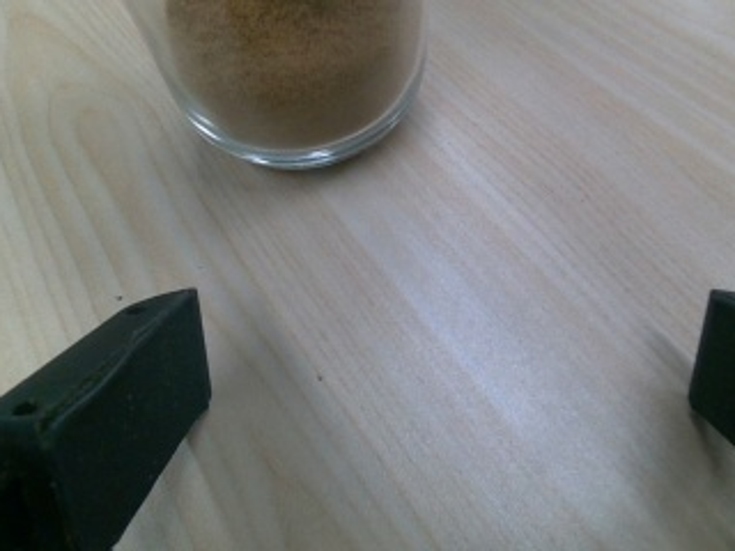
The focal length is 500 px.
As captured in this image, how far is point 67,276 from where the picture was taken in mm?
148

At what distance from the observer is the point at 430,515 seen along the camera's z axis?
113 mm

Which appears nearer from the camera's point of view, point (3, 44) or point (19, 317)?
point (19, 317)

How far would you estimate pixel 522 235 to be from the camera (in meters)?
0.147

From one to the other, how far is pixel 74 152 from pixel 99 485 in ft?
0.455

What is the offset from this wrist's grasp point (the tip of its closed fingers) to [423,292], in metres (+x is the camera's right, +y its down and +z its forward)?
(-0.001, -0.002, 0.028)

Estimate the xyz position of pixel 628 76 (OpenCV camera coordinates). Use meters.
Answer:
(0.097, -0.074, 0.178)

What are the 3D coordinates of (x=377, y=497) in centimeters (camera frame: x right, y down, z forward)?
(0.3, 5.1, 11.6)

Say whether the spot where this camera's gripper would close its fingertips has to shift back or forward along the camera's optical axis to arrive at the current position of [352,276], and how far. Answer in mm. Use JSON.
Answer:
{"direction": "forward", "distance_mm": 32}

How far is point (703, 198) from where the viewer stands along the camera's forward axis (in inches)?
5.94

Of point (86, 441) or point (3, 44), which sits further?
point (3, 44)

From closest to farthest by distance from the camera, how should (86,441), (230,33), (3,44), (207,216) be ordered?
(86,441)
(230,33)
(207,216)
(3,44)

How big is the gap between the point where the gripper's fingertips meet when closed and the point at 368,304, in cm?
3.2

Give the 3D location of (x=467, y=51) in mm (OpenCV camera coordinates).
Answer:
(38, -85, 187)

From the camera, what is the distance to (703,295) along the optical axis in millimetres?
135

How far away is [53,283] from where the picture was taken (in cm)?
14.7

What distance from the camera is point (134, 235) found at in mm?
154

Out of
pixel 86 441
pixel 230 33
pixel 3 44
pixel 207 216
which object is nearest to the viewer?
pixel 86 441

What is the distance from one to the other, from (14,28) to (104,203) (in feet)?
0.331

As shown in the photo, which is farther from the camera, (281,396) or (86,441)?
(281,396)

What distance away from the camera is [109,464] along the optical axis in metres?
0.068

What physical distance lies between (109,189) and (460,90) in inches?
4.80

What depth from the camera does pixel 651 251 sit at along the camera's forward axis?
0.143 m

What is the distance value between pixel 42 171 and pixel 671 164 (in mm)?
205

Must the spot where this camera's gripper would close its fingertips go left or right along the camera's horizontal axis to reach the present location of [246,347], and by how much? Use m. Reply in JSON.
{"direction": "left", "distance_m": 0.049}

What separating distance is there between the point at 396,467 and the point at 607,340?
0.215ft
